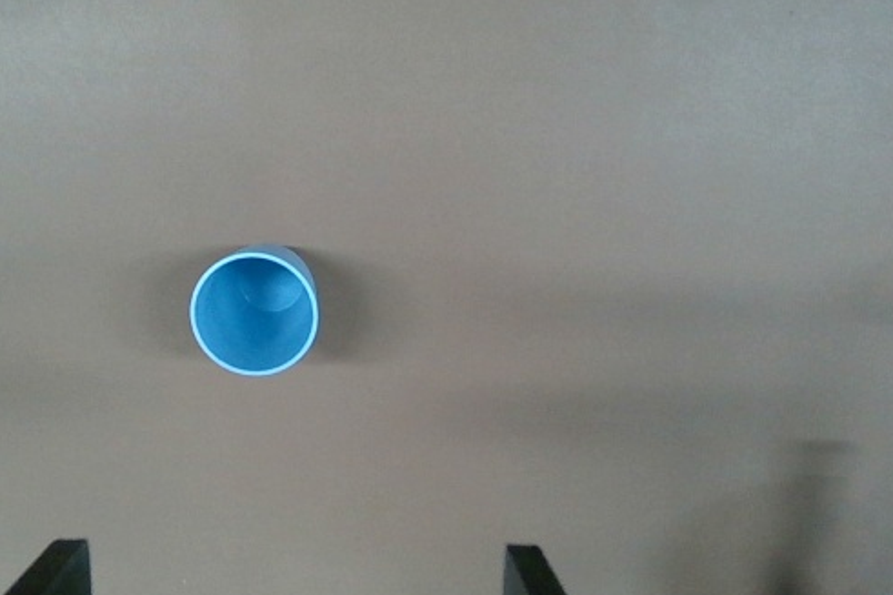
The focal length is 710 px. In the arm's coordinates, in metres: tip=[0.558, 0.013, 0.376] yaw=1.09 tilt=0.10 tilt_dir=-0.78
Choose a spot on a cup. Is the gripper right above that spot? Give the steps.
Cup: pixel (255, 301)
Going straight down, the gripper lands at: (344, 280)
Error right in the image: about -0.068 m
Error up in the image: about -0.015 m
Image right, in the arm's axes = (cos(yaw), sin(yaw)) = (cos(1.09), sin(1.09)) = (0.462, 0.887)
Image up, in the arm's axes = (-sin(yaw), cos(yaw)) = (-0.887, 0.462)
Move = error right * image right + error up * image up = -0.068 * (0.462, 0.887) + (-0.015) * (-0.887, 0.462) = (-0.018, -0.067) m
Target = tip + move = (0.558, 0.013) + (-0.018, -0.067) = (0.540, -0.054) m
Distance to move = sqrt((-0.018)^2 + (-0.067)^2) = 0.069 m
Lined up (within 0.02 m)? 0.069 >= 0.02, so no
